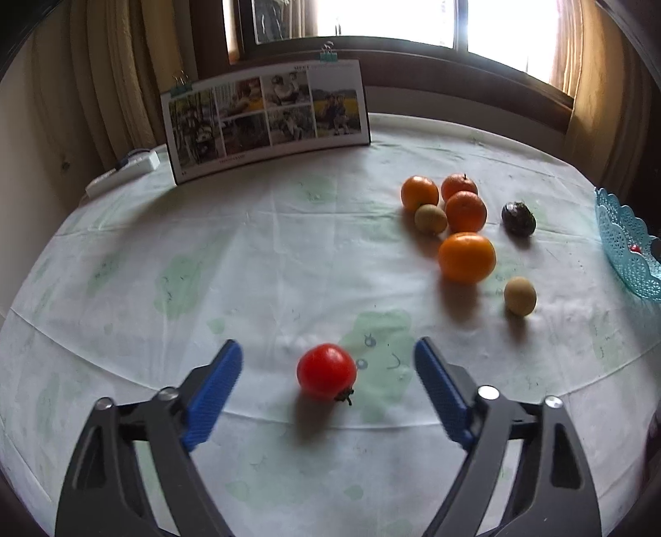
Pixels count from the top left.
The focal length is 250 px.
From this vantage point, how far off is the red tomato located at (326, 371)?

The red tomato located at (326, 371) lies at roughly 0.109 meters from the camera.

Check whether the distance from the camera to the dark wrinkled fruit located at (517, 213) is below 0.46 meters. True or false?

True.

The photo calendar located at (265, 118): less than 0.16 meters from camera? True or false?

False.

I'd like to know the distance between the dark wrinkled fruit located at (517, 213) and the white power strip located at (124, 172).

The vector from the dark wrinkled fruit located at (517, 213) to the white power strip located at (124, 172) has a length of 0.613 meters.

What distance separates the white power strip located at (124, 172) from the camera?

The range from the camera to the white power strip located at (124, 172) is 0.343 meters.

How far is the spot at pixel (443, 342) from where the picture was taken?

The distance between the camera and the spot at pixel (443, 342) comes out to 0.138 meters.

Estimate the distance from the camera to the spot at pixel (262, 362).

The camera sees the spot at pixel (262, 362) at a depth of 0.136 meters.

